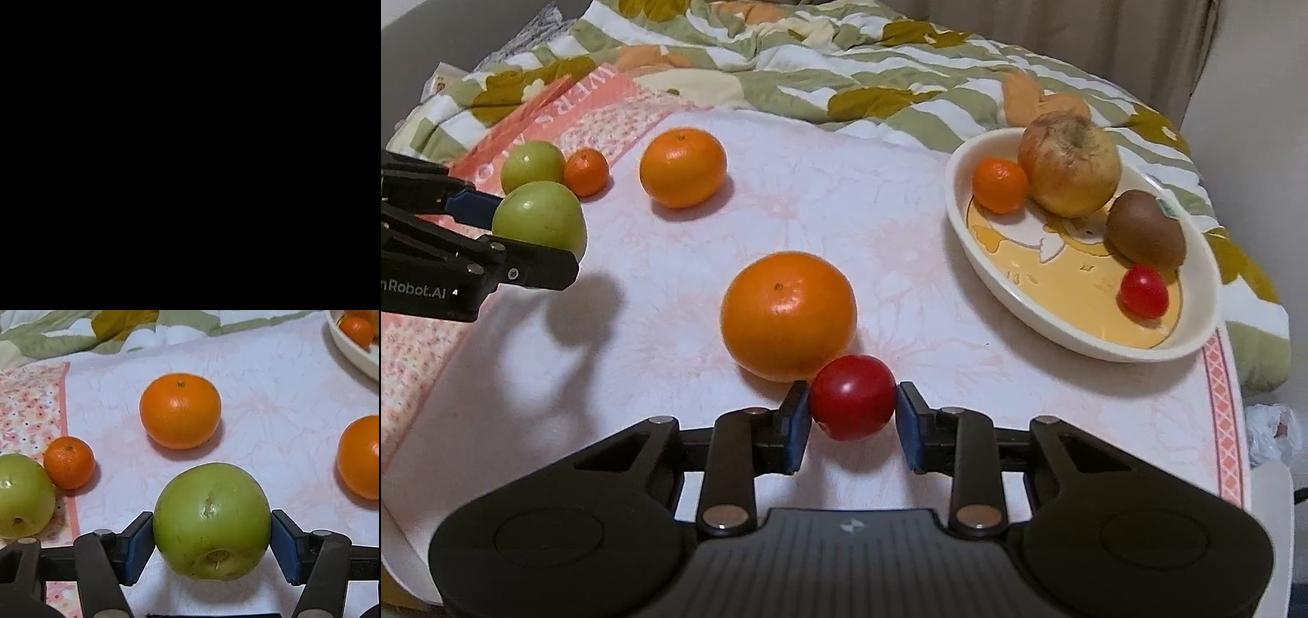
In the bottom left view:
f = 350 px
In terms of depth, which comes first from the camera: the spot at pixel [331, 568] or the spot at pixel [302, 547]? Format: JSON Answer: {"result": "spot at pixel [331, 568]"}
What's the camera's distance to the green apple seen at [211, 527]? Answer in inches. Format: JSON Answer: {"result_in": 5.0}
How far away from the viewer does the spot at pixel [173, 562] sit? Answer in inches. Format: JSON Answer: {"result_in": 5.4}
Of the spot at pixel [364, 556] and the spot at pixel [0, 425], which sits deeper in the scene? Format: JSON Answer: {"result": "spot at pixel [0, 425]"}
